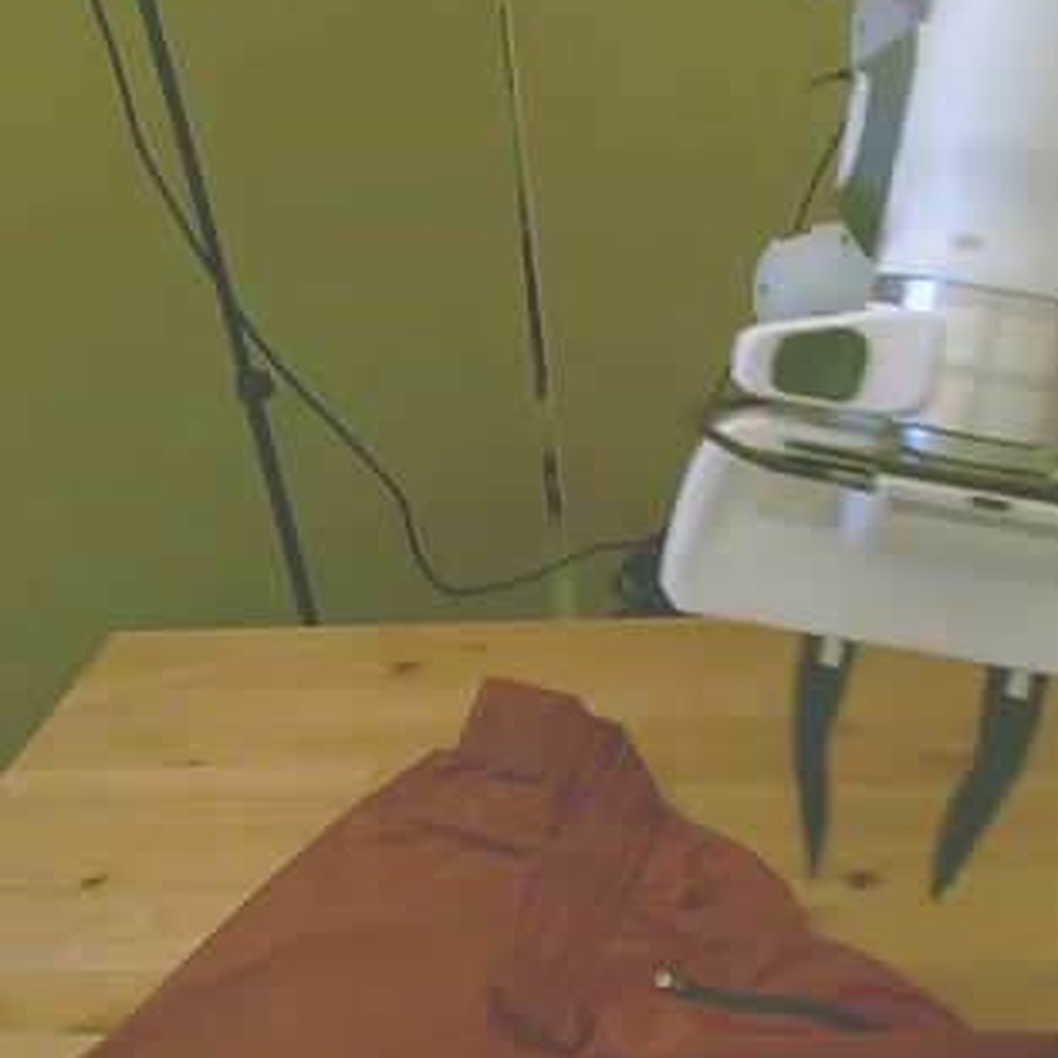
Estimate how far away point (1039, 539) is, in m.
0.462
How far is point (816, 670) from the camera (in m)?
0.484
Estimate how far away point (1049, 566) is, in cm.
46.2
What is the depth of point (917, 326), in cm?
42.3
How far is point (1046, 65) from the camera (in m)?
0.394
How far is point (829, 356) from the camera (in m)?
0.432
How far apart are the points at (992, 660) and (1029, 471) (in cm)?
7.2
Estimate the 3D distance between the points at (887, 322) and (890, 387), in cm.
2.0
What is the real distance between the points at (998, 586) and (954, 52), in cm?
17.2
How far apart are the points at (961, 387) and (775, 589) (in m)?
0.096
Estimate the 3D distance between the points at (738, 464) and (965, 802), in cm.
15.3
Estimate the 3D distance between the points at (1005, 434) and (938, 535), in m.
0.049
